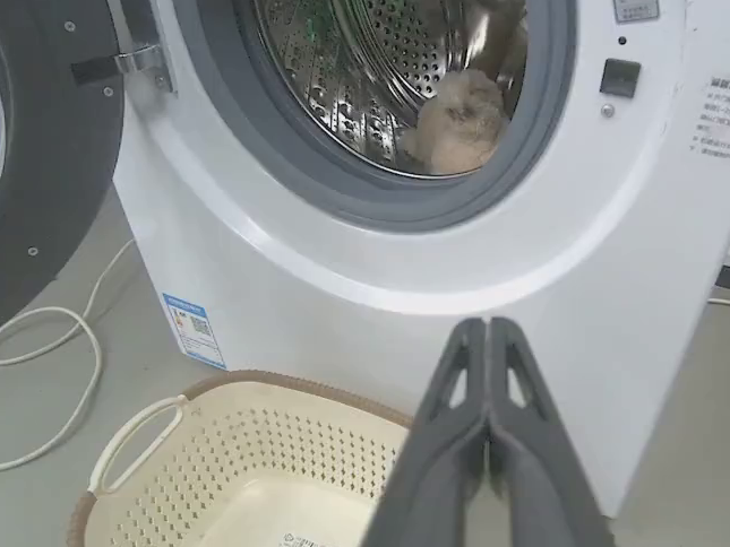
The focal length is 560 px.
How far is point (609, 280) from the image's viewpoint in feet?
1.31

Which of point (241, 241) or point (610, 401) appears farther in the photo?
point (241, 241)

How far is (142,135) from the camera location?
0.61 metres

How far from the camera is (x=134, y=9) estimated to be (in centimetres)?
52.2

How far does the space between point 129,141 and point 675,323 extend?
0.55m

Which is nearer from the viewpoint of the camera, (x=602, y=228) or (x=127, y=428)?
(x=602, y=228)

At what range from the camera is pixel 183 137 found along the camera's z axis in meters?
0.60

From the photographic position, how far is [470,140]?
0.59 meters

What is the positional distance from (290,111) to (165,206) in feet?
0.57

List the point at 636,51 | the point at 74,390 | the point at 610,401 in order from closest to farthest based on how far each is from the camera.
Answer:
1. the point at 636,51
2. the point at 610,401
3. the point at 74,390

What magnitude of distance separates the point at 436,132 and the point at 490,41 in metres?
0.22

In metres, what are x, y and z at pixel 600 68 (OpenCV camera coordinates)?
(0.152, -0.135, 0.347)

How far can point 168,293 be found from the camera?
2.468 ft

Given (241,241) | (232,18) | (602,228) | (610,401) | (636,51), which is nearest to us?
(636,51)

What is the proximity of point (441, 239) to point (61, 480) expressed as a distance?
0.56 metres

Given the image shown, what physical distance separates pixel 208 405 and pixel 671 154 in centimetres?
50.4

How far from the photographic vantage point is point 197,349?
80.0cm

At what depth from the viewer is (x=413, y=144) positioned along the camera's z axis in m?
0.75

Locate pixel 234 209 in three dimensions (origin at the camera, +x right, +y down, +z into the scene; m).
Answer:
(-0.131, -0.065, 0.612)

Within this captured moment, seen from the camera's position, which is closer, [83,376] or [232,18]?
[232,18]

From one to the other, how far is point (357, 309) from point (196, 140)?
227 millimetres

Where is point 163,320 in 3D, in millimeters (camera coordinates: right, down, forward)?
(-313, 76, 949)

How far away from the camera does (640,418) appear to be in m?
0.46
